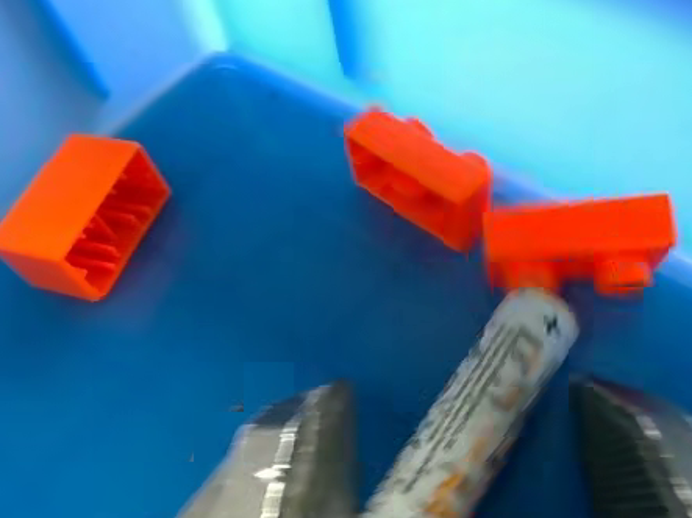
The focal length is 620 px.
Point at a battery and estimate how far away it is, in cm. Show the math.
Position in the image: (419, 509)
Edge pixels: (434, 403), (508, 447)
Apparent span = √((508 − 434)² + (447 − 403)²) = 86 px
True span ≈ 1.3 cm
Depth = focal length × true span / apparent span = 620 × 1.3 / 86 = 9.4 cm
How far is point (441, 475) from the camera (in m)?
0.093
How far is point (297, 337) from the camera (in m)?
0.120
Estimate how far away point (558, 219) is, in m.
0.106
